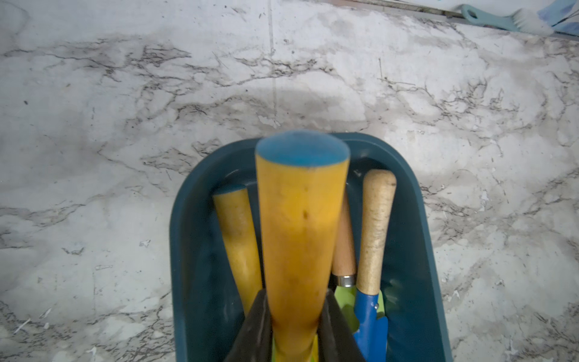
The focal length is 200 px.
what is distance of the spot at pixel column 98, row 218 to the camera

158 millimetres

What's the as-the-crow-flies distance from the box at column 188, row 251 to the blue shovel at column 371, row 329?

151 millimetres

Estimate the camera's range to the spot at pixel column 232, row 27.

199 millimetres

